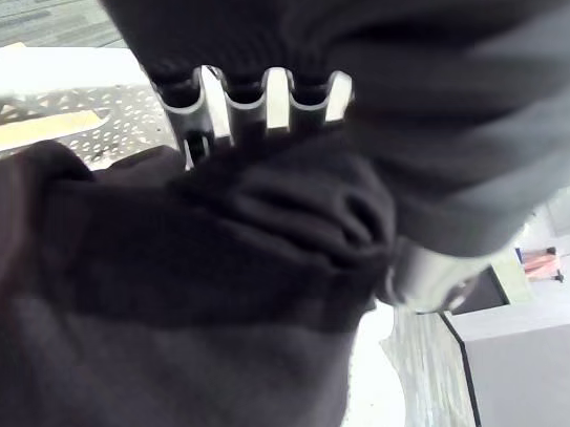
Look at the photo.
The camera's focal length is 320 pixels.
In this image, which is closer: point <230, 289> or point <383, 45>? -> point <383, 45>
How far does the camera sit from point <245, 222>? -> 3.2 in
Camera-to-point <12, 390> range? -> 2.6 in
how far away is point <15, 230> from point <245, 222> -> 2.1 in
